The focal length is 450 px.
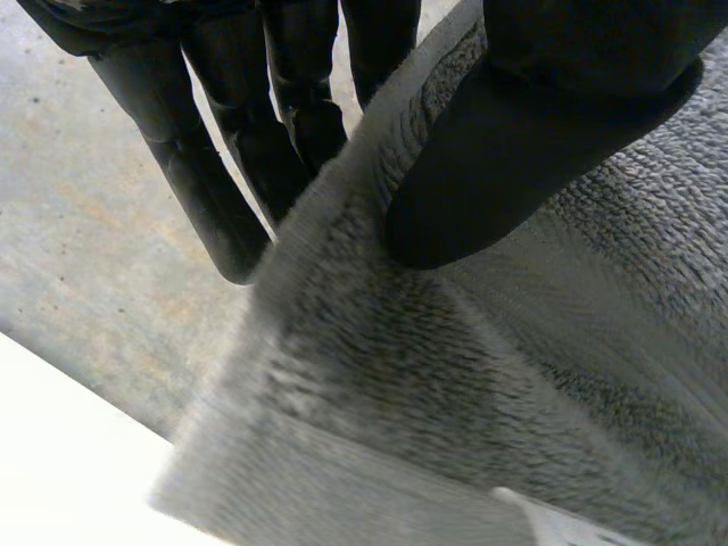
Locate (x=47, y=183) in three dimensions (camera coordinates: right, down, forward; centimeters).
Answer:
(-46.3, -13.6, 64.4)

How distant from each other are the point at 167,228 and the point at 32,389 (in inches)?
11.68

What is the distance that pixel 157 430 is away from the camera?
2.319 feet

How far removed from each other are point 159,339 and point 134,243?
153 mm

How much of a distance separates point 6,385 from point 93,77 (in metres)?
0.454

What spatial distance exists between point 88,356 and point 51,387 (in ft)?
0.200

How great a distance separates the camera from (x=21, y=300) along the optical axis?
64.8 cm

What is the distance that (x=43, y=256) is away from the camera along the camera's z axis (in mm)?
651

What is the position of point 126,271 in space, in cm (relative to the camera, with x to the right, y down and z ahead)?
(-36.5, -0.8, 68.0)

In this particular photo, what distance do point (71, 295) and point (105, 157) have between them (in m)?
0.212

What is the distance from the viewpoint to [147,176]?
676 mm

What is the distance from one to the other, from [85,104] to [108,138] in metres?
0.055

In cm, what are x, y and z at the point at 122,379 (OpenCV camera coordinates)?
(-37.7, 16.0, 68.9)

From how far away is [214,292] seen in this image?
28.03 inches

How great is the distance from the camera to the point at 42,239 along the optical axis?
0.649 meters

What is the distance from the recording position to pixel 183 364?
0.709 metres

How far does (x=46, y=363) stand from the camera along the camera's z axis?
65.8cm

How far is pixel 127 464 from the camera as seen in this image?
0.656 meters
